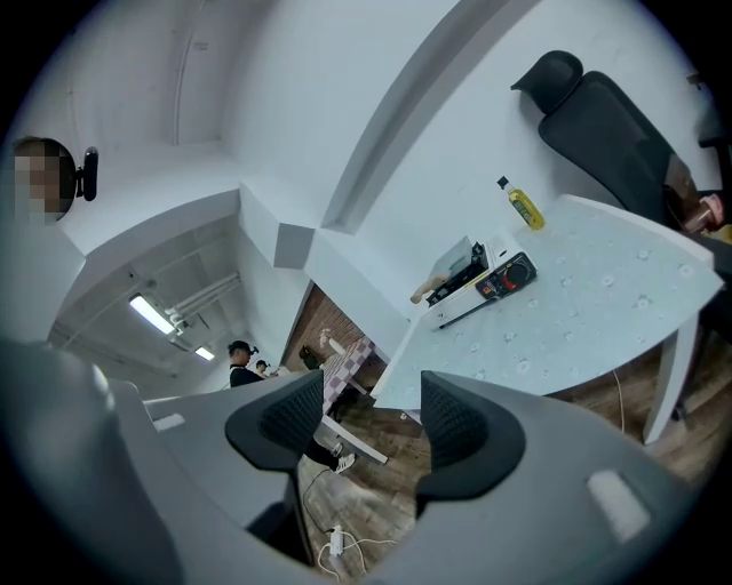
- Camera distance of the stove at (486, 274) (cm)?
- 35 cm
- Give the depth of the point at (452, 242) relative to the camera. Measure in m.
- 0.74 m
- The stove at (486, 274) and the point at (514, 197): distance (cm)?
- 30 cm
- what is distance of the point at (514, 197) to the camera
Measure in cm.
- 39 cm
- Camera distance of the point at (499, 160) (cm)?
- 46 cm
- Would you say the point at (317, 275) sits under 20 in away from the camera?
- no
